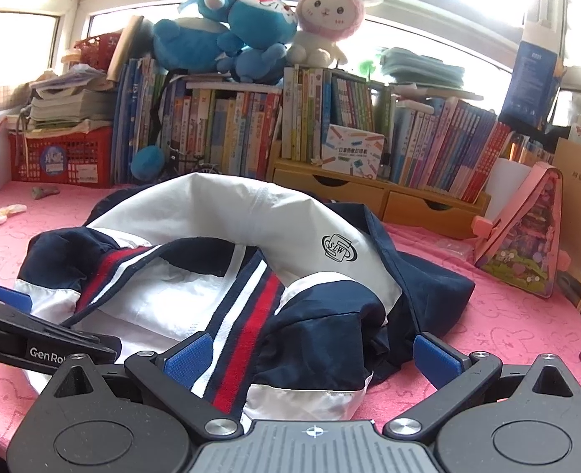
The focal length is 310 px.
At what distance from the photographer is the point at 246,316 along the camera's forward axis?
246 mm

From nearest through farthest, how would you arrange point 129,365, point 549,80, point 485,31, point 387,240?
point 129,365
point 387,240
point 549,80
point 485,31

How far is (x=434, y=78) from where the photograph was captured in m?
0.592

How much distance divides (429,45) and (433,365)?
0.849 metres

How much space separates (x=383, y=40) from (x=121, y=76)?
615 millimetres

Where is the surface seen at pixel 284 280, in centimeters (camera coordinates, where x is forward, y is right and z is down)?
(36.2, -0.7, 5.1)

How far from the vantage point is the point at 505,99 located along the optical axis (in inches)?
21.53

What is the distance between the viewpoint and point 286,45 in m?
0.600

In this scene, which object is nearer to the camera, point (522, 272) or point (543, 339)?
point (543, 339)

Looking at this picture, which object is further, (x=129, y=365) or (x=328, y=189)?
(x=328, y=189)

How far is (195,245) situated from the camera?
35.8 centimetres

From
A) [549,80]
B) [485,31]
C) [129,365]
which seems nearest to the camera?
[129,365]

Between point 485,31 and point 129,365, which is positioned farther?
point 485,31

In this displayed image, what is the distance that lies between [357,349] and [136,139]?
62.2cm

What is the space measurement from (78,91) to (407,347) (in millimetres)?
736

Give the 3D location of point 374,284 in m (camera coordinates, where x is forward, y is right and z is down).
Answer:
(0.319, 0.088, 0.050)

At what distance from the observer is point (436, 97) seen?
22.85 inches

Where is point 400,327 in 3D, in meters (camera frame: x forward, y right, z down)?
(0.283, 0.106, 0.088)

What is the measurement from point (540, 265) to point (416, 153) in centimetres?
34.1

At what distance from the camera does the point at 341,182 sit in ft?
2.046

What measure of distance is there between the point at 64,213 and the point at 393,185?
650 mm

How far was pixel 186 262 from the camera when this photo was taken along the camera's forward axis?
0.351m

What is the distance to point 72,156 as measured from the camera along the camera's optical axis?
584mm
